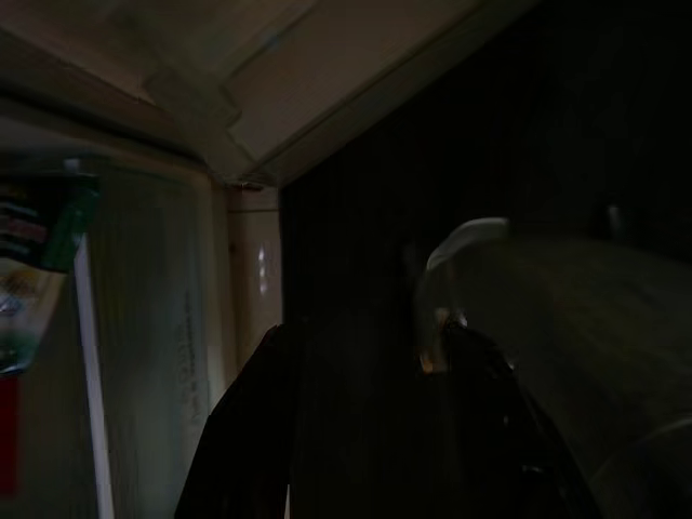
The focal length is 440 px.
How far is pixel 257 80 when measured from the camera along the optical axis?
29.7 centimetres

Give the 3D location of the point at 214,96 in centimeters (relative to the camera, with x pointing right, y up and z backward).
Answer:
(-8.5, 10.2, -27.6)

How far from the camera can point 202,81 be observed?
270mm

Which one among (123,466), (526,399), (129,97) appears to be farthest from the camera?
(123,466)

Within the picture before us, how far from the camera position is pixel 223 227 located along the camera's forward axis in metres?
0.625

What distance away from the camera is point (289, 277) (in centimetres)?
66.0

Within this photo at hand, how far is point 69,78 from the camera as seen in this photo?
23.3cm

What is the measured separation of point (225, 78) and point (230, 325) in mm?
414

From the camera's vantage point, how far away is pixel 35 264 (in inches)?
13.51

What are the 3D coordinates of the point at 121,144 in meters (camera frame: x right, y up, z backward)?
(-0.193, 0.097, -0.372)

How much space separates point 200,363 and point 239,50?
408 millimetres

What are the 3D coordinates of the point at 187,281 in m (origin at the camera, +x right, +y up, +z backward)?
(-0.206, -0.030, -0.561)

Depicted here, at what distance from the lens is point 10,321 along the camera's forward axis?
0.339m

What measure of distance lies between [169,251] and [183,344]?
0.115 m

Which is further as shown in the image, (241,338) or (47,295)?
(241,338)

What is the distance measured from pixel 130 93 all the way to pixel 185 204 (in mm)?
307

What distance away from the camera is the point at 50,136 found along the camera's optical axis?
0.310m

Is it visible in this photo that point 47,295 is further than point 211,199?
No

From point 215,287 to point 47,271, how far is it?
0.855ft

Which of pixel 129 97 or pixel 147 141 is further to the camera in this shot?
pixel 147 141

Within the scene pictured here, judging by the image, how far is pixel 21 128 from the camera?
29.0 cm

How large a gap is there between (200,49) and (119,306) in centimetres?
24.4

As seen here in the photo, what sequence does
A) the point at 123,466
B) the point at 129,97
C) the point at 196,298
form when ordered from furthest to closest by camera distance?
the point at 196,298, the point at 123,466, the point at 129,97
